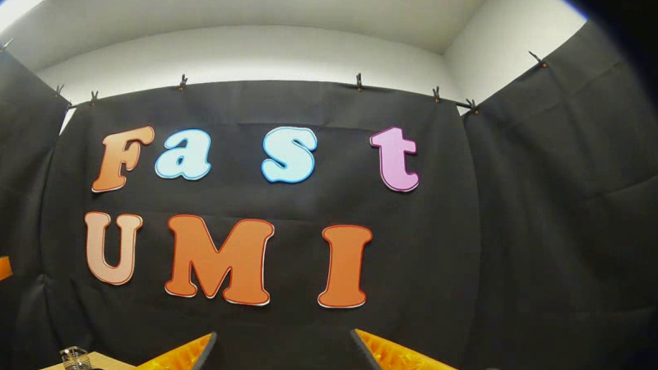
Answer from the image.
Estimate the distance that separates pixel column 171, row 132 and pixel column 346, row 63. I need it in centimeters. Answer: Around 143.8 cm
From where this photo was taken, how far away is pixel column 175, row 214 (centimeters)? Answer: Around 75.8 cm
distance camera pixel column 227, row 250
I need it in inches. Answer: Around 29.7 in
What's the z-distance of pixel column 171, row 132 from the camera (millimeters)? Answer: Around 842 mm
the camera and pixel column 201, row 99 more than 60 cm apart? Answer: Yes
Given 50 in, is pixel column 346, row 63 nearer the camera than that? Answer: No
